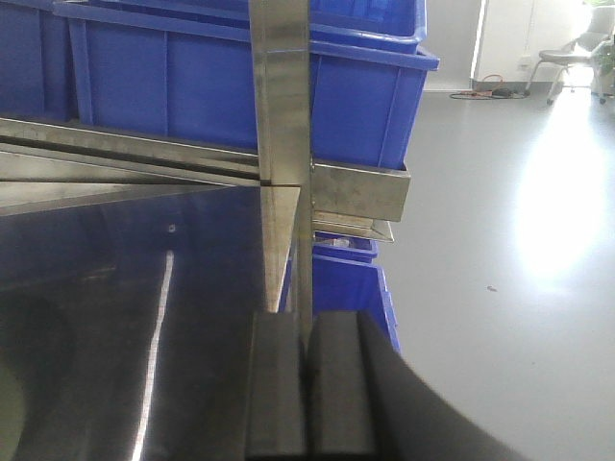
Query: How far is pixel 267,121 from where the picture was taken? [meters] Leave out the unit.
Result: 0.55
Query: What depth does the camera see pixel 534,352 at? [meters] Leave out the unit.
Result: 1.41
Query: does pixel 420,224 exceed 3.9 m in distance from the camera
Result: no
Query: How far from pixel 534,198 is pixel 267,121? [meters] Leave out the unit.
Result: 2.25
Query: What's the camera depth reading for pixel 534,198? [meters] Leave out the unit.
Result: 2.45
Query: Let me check the distance from pixel 420,224 to pixel 316,133. [meters] Leave out the unit.
Result: 1.67
